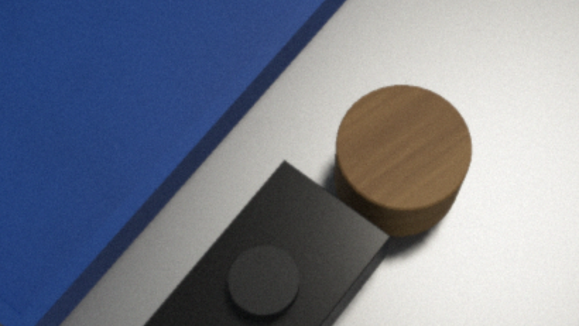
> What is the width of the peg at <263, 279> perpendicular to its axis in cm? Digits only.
2.6
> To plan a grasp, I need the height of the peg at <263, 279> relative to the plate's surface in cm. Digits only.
0.8
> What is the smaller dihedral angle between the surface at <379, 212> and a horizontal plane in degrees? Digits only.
89
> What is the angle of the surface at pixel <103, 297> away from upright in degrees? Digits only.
90
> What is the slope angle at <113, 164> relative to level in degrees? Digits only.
0
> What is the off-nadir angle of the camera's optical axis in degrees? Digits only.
22
